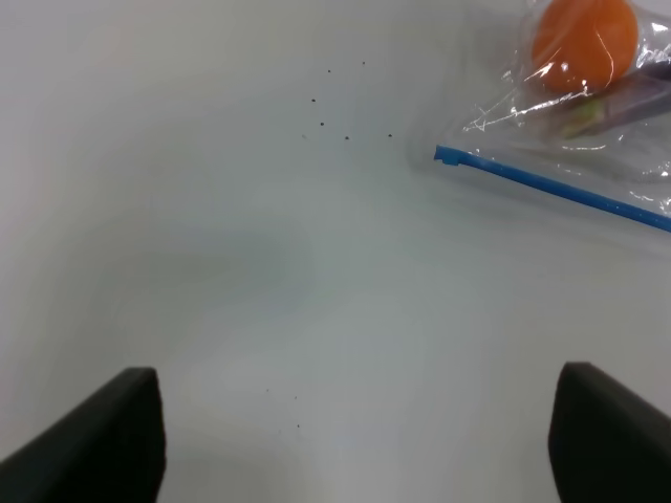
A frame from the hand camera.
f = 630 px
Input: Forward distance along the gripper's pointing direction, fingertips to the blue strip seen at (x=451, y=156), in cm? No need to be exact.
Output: Roughly 41 cm.
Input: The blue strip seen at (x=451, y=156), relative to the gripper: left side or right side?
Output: Should be right.
